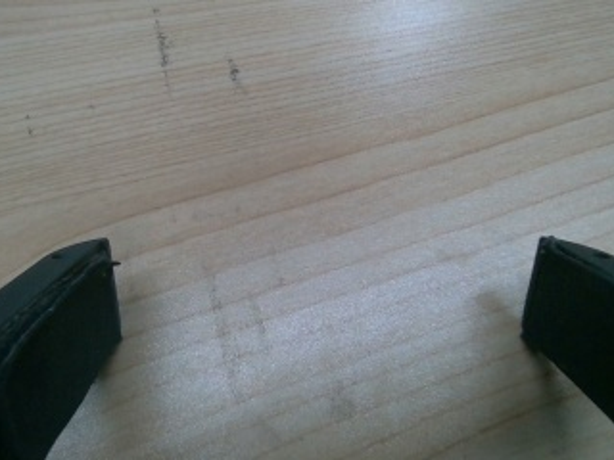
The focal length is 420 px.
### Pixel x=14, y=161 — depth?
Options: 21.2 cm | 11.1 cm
11.1 cm

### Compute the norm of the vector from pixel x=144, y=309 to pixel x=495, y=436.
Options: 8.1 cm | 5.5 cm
8.1 cm

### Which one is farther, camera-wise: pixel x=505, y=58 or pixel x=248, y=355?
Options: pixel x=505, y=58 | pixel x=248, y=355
pixel x=505, y=58

